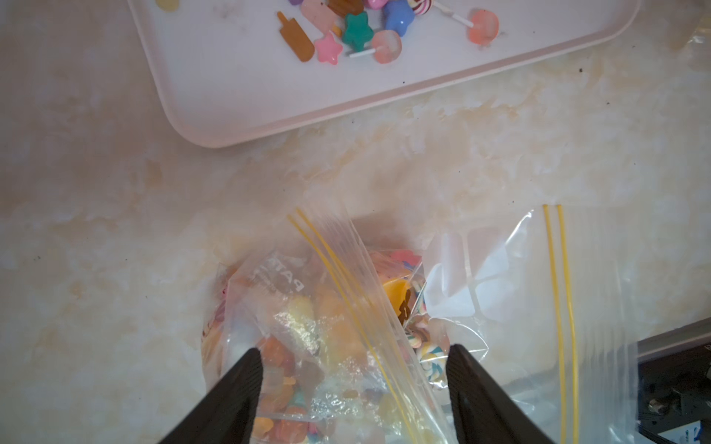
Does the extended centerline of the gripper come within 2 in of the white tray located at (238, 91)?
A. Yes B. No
B
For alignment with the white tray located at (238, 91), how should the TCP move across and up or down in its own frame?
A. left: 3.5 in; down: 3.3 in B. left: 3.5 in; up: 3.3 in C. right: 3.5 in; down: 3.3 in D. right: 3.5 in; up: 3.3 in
B
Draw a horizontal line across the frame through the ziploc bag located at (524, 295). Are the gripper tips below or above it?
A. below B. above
A
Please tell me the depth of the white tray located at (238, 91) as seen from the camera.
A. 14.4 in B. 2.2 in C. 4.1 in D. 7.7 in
D
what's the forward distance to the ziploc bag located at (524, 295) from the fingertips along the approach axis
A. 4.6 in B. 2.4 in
A
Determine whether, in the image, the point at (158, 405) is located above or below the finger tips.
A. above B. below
B
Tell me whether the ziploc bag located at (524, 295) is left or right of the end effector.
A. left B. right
B
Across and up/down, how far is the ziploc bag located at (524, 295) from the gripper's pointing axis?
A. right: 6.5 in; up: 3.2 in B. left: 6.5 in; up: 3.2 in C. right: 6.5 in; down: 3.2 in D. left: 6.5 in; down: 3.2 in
C
